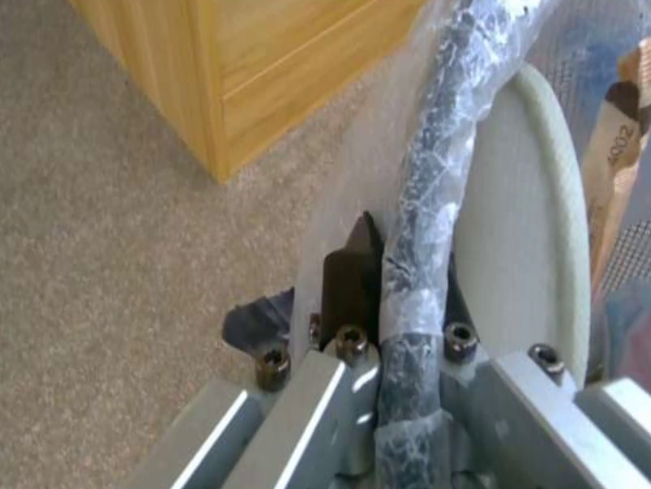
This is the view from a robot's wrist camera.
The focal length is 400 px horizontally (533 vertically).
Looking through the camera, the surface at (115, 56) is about 56.3 cm away.
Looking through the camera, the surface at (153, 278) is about 42.1 cm away.
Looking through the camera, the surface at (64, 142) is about 49.2 cm away.
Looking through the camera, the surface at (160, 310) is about 40.6 cm away.
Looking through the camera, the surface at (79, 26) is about 59.1 cm away.
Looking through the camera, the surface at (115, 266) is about 42.4 cm away.
